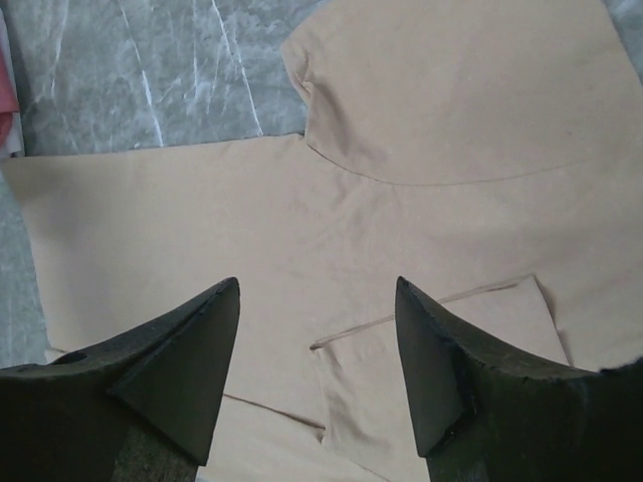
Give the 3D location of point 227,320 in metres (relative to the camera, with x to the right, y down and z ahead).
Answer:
(-0.034, 0.027, 0.132)

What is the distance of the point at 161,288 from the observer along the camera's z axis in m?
0.398

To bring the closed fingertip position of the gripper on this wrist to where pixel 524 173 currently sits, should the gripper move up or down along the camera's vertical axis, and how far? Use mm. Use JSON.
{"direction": "up", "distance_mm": 59}

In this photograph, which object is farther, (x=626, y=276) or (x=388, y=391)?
(x=388, y=391)

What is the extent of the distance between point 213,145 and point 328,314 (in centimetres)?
17.4

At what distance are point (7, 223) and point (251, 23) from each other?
436 millimetres

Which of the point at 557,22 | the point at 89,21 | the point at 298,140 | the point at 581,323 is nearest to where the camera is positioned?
the point at 557,22

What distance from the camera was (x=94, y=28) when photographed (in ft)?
1.239

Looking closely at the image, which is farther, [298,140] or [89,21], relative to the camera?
[89,21]

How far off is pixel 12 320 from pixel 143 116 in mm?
393

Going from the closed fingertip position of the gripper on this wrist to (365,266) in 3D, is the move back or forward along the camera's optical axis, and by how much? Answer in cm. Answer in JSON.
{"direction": "forward", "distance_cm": 14.8}

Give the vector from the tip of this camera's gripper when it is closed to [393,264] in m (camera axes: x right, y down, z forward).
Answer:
(0.051, 0.000, 0.138)

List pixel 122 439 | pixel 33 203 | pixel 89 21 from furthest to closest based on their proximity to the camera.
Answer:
pixel 33 203
pixel 89 21
pixel 122 439

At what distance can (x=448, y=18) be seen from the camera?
24.4 centimetres

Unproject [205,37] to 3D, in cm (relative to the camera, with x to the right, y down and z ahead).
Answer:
(-10.3, -16.7, 32.4)

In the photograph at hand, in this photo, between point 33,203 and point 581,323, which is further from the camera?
point 33,203

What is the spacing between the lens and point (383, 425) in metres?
0.313

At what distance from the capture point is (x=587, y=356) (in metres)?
0.242

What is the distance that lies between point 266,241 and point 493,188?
180 millimetres

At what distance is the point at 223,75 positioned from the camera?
323mm

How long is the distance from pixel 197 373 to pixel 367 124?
0.717ft

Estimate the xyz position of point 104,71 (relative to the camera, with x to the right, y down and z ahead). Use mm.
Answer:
(-219, -163, 381)

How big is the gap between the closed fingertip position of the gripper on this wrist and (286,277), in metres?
0.183

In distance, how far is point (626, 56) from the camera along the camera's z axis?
210 mm

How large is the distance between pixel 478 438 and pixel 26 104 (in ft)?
1.847

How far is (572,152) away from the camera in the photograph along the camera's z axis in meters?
0.228

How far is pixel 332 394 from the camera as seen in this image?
12.98 inches
